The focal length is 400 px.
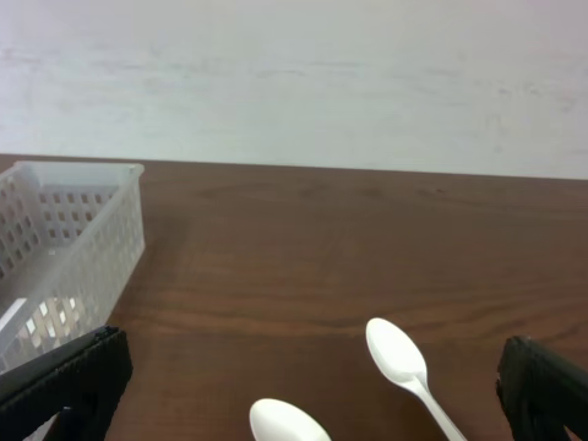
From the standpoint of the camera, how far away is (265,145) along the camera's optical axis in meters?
0.608

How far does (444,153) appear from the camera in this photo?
59.8 cm

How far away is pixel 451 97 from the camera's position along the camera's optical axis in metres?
0.553

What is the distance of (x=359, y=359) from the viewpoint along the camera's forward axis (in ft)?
1.014

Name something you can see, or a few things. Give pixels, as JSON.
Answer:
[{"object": "clear basket", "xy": [47, 259]}]

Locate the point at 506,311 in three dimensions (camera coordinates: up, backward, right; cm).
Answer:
(-8.4, -35.5, 19.5)

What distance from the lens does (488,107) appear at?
557 millimetres

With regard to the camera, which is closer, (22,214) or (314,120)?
(22,214)

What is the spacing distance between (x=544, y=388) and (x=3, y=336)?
24.1 cm

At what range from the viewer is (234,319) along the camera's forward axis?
1.137ft

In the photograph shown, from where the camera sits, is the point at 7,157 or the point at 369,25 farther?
the point at 7,157

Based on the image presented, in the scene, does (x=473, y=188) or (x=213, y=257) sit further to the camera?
(x=473, y=188)

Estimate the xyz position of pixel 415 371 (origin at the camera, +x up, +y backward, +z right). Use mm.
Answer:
(-109, -283, 88)

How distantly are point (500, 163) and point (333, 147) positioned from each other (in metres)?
0.260

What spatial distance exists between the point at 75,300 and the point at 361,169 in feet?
1.464

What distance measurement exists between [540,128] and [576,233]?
0.595 feet

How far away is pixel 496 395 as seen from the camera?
282 mm

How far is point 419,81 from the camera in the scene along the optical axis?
545 mm
